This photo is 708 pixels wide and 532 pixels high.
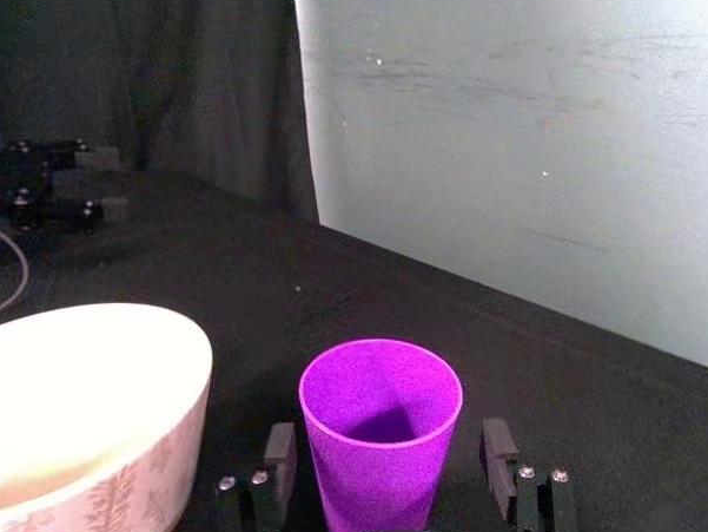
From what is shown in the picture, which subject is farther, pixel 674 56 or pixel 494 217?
pixel 494 217

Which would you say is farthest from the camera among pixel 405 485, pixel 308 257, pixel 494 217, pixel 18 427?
pixel 494 217

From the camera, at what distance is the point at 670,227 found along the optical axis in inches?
22.81

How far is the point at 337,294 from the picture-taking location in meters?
0.43

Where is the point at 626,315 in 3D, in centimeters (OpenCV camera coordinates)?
(38.7, 7.0, 65.4)

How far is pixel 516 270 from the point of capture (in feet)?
2.48

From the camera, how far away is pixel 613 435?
0.938ft

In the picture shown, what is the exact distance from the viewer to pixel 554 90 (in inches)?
24.54

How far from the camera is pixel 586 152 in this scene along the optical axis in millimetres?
621

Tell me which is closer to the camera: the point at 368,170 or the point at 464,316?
the point at 464,316

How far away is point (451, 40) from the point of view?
0.70 metres

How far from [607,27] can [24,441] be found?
2.268 feet

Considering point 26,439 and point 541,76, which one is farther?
point 541,76

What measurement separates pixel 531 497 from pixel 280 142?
841mm

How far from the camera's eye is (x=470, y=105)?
71.5 cm

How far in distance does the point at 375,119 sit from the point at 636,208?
0.46 meters

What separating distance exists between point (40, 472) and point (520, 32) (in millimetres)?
699

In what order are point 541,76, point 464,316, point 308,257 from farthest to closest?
point 541,76 → point 308,257 → point 464,316

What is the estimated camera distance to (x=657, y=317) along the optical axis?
62.6cm

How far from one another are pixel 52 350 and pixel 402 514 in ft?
0.65

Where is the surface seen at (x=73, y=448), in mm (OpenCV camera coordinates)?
(-150, 98, 246)

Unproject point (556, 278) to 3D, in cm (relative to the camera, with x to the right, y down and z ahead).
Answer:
(31.1, 2.0, 70.9)

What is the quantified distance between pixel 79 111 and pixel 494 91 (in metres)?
0.67
